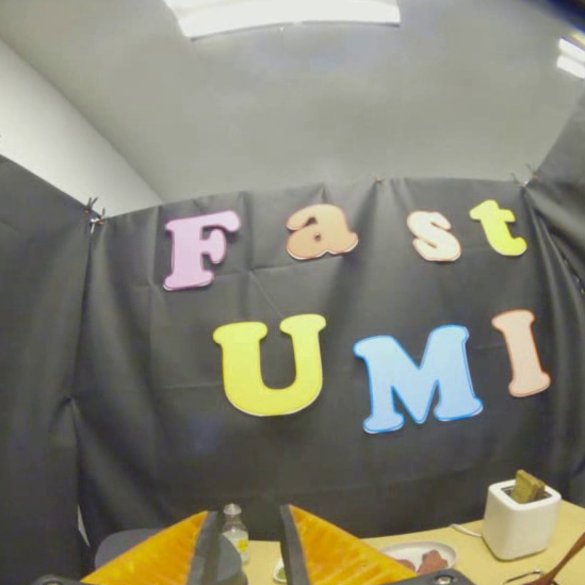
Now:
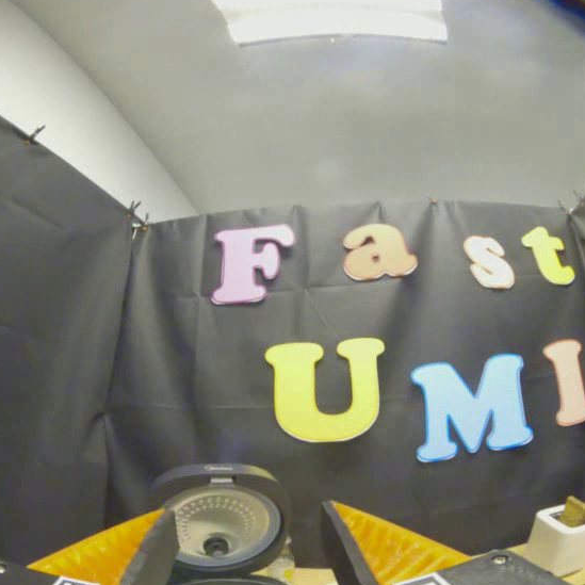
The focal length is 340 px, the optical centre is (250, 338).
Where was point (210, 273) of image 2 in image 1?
[161, 261]
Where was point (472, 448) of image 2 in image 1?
[419, 419]
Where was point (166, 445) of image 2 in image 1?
[129, 426]
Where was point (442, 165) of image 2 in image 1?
[402, 142]
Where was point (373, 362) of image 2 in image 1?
[315, 338]
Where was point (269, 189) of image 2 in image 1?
[225, 177]
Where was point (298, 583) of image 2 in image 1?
[252, 555]
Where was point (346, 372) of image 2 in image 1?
[290, 348]
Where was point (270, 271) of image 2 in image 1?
[216, 256]
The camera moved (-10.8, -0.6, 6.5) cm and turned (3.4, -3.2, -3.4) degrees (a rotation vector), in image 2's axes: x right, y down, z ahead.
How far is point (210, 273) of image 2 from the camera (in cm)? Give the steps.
Same point in image 1: (161, 261)
Lens distortion: too large to triangulate
Estimated depth ≈ 125.5 cm
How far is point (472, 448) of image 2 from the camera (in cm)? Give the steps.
Same point in image 1: (419, 419)
Lens distortion: too large to triangulate
Estimated depth ≈ 78.1 cm
